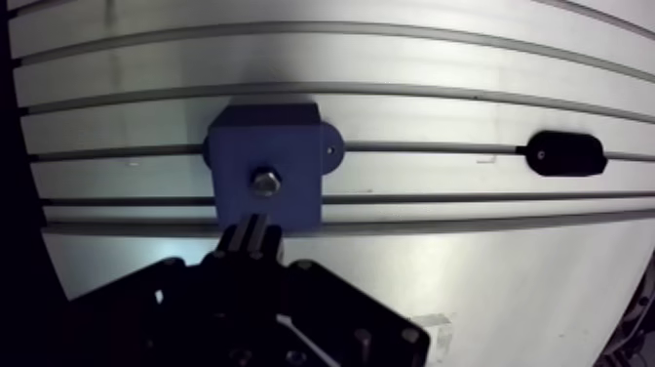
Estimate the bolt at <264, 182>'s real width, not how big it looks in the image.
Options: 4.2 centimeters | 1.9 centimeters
1.9 centimeters
